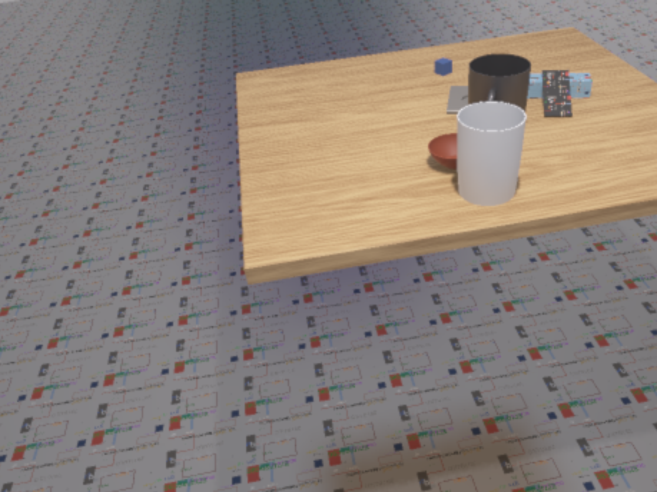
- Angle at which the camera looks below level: 37°
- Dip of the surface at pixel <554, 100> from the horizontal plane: 21°
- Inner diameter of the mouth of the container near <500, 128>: 9 centimetres
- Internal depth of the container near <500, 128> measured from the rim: 11 centimetres
